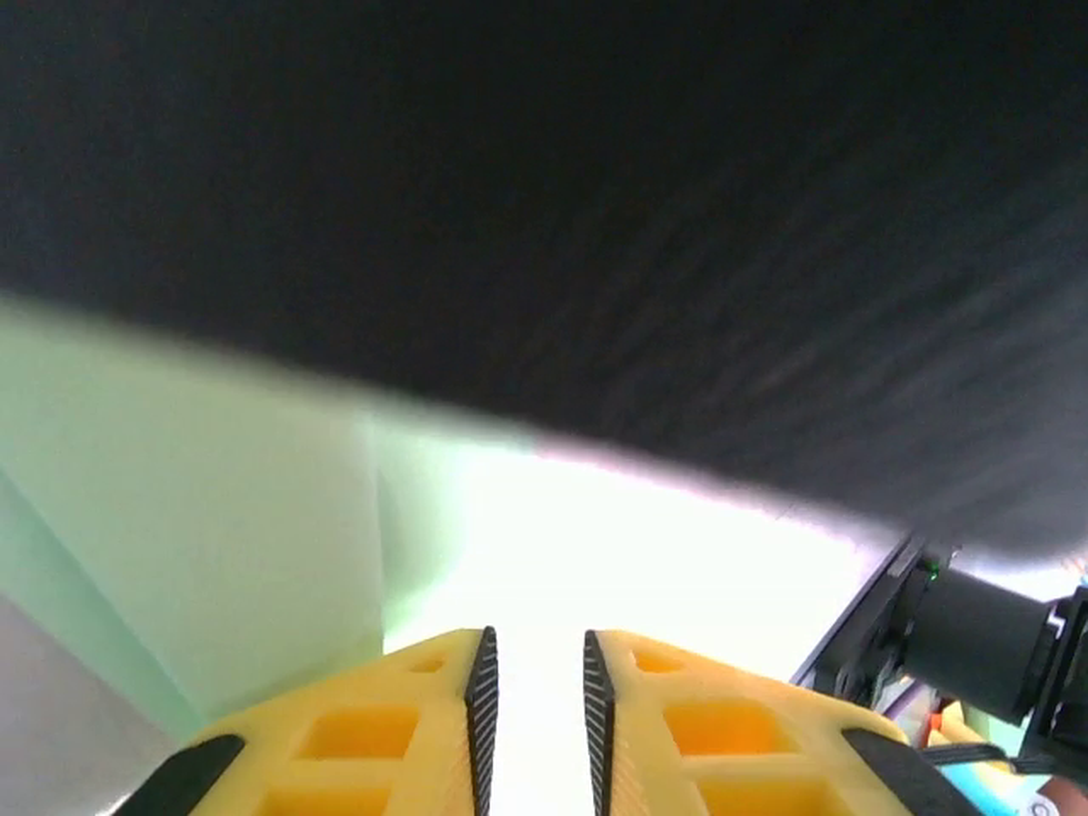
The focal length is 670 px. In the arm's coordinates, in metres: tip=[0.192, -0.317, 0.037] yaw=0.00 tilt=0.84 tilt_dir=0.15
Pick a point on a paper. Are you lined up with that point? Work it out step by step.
Paper: at (187, 510)
Going straight down, the gripper lands at: (440, 601)
Gap right in the picture ≈ -0.034 m
Gap up in the picture ≈ 0.030 m
Picture right, in the arm's axes = (cos(yaw), sin(yaw)) = (cos(0.00), sin(0.00)) = (1.000, 0.000)
Picture up, in the arm's axes = (-sin(yaw), cos(yaw)) = (0.000, 1.000)
Move = gap right × picture right + gap up × picture up = -0.034 × (1.000, 0.000) + 0.030 × (0.000, 1.000) = (-0.034, 0.030) m
Goal = tip + move = (0.192, -0.317) + (-0.034, 0.030) = (0.158, -0.287) m
Length of the move = √((-0.034)² + 0.030²) = 0.045 m
Lined up (within 0.02 m)? 0.045 ≥ 0.02, so no
